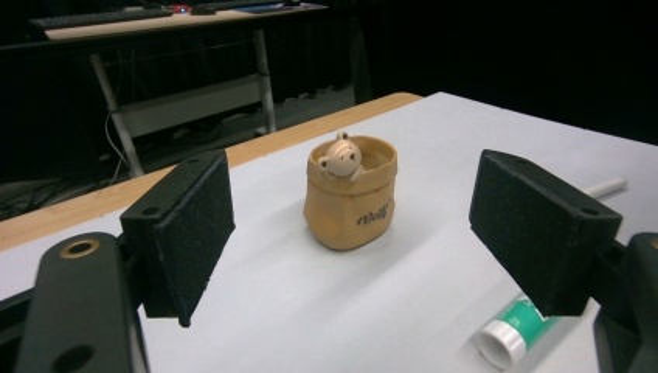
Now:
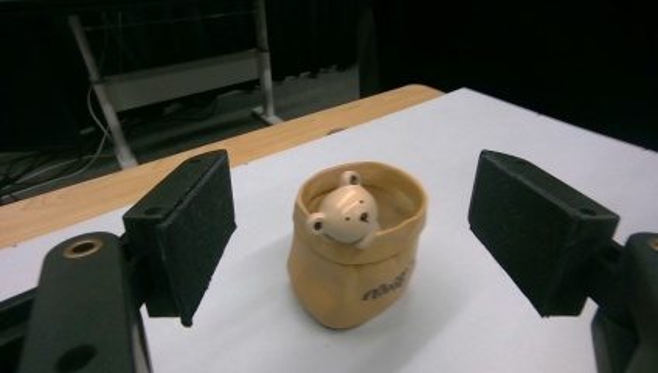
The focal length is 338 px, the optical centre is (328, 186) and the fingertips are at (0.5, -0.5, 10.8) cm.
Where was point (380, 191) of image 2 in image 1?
[367, 156]
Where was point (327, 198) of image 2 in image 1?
[329, 149]
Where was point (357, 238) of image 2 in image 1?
[349, 172]
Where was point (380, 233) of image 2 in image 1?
[365, 172]
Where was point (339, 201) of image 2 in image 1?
[336, 149]
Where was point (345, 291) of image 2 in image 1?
[344, 216]
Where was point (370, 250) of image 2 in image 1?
[358, 184]
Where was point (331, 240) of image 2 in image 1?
[332, 176]
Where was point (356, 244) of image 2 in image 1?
[349, 178]
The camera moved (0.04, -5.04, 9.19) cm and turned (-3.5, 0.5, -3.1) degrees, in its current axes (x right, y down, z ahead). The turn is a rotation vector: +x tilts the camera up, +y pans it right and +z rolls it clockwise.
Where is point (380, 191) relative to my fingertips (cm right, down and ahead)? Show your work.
Match in image 1: (367, 156)
Lens distortion: small
Without the rotation = (367, 156) rotated by (3.5, -0.5, 3.1) degrees = (366, 137)
Shift in y = 137 - 191 = -54 px
Pixels from centre = 137 - 186 = -49 px
Depth = (focal length * move down - pixels from centre * move ahead) / shift = (338 * (-5.04) - (-49) * 9.19) / (-54) = (-1703.52 - (-450.31)) / (-54) = -1253.21 / (-54) = 23.2 cm
Right of the camera = (x - centre x) * depth / focal length = (380 - 328) * 23.2 / 338 = 3.6 cm
Down from the camera = (y - centre y) * depth / focal length = (191 - 186) * 23.2 / 338 = 0.3 cm
Offset = (right, down, depth) - fingertips = (3.6, 0.3, 23.2) - (0.5, -0.5, 10.8) = (3.1, 0.8, 12.4) cm
Would the fingertips close on that exact spot? no
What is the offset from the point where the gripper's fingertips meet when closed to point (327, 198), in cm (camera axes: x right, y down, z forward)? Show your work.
Match in image 1: (329, 149)
Lens distortion: small
Without the rotation = (329, 149) rotated by (3.5, -0.5, 3.1) degrees = (329, 128)
Shift in y = 128 - 198 = -70 px
Pixels from centre = 128 - 186 = -58 px
Depth = (focal length * move down - pixels from centre * move ahead) / shift = (338 * (-5.04) - (-58) * 9.19) / (-70) = (-1703.52 - (-533.02)) / (-70) = -1170.5 / (-70) = 16.7 cm
Right of the camera = (x - centre x) * depth / focal length = (327 - 328) * 16.7 / 338 = 0.0 cm
Down from the camera = (y - centre y) * depth / focal length = (198 - 186) * 16.7 / 338 = 0.6 cm
Offset = (right, down, depth) - fingertips = (0.0, 0.6, 16.7) - (0.5, -0.5, 10.8) = (-0.5, 1.1, 5.9) cm
Would the fingertips close on that exact spot? no
